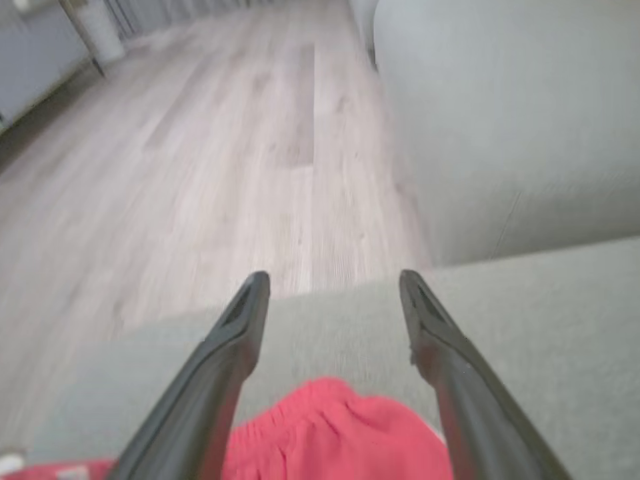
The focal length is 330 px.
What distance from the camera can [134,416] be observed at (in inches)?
8.79

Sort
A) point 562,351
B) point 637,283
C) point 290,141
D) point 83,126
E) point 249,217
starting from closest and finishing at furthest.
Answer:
point 562,351
point 637,283
point 249,217
point 290,141
point 83,126

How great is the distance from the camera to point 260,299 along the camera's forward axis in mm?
93

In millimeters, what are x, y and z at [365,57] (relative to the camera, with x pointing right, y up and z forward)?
(218, 879, 1591)

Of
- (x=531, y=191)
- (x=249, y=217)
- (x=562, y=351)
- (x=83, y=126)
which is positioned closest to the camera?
(x=562, y=351)

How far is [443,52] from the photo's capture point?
59.4cm

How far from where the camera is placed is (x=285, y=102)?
1420mm

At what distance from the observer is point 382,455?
125 millimetres

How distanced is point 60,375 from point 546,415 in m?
0.933

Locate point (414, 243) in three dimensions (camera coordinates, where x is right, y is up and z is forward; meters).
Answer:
(0.225, -0.009, 0.769)

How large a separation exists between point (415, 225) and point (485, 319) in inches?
23.99

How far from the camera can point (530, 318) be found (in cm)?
20.9

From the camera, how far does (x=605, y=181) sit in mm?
337

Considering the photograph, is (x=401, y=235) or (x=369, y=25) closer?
(x=401, y=235)

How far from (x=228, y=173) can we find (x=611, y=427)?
113.4 centimetres

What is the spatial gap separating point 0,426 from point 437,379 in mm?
1002

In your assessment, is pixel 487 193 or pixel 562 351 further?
pixel 487 193

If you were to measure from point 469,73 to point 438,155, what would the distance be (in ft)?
0.462

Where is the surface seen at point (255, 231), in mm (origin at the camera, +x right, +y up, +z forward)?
(-178, 25, 919)

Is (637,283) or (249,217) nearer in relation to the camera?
(637,283)

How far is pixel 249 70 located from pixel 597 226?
179.4 cm

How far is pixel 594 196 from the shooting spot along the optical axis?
13.46 inches

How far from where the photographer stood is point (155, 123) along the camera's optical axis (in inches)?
60.55
